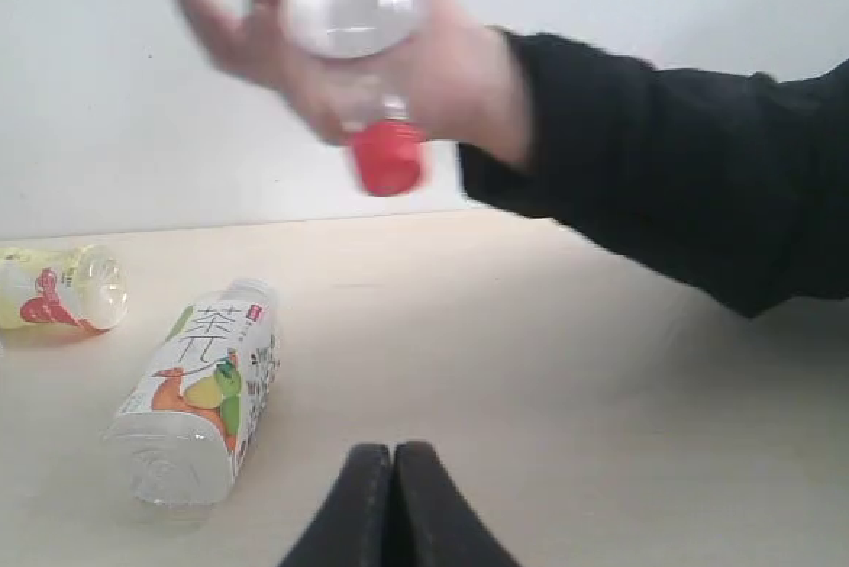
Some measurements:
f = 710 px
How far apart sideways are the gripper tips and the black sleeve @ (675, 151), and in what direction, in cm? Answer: Right: 13.9 centimeters.
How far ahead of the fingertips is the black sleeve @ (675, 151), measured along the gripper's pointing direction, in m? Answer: About 0.238 meters.
